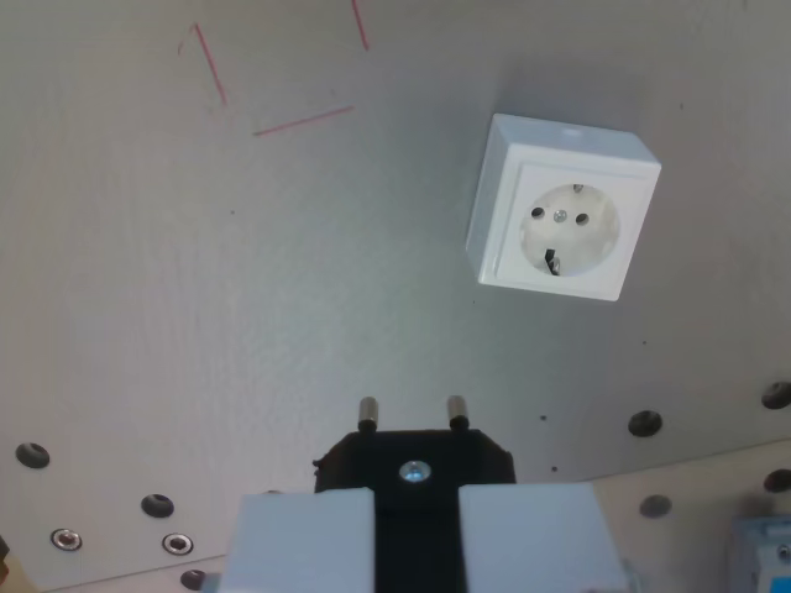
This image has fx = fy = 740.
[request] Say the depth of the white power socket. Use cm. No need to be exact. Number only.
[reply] 31
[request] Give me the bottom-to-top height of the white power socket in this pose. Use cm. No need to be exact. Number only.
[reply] 5
